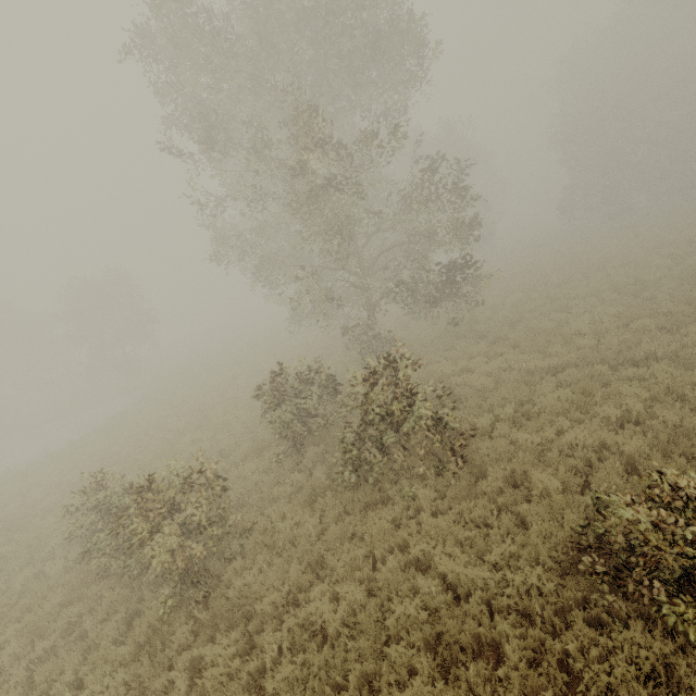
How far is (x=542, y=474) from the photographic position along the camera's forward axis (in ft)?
22.0

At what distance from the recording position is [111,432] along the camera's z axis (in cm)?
1948

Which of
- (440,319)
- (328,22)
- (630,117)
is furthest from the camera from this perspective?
(630,117)

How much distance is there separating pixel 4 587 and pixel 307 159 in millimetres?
14479

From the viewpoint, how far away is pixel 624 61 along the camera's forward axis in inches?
1247

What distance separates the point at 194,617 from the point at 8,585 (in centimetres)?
663

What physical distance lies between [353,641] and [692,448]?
6.60 m

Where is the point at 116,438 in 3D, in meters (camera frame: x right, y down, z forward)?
(-12.46, 4.90, 18.77)

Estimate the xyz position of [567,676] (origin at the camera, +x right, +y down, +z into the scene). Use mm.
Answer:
(2502, 3755, 3973)

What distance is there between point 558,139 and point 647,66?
756 centimetres

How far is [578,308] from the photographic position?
14539mm

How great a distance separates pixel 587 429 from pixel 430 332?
1152cm

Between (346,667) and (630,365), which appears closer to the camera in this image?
(346,667)

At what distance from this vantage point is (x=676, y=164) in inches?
1209

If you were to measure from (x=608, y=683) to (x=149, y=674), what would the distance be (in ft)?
21.5

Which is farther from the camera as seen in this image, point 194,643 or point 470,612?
point 194,643

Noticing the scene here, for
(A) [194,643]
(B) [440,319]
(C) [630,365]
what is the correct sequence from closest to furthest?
(A) [194,643], (C) [630,365], (B) [440,319]

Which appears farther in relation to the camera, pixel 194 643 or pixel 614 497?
pixel 194 643

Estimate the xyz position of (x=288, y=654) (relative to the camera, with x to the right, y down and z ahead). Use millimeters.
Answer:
(-910, 4701, 5344)

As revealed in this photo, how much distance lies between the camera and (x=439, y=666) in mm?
4836

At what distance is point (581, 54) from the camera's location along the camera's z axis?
111 ft

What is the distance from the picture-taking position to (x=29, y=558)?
34.3 ft
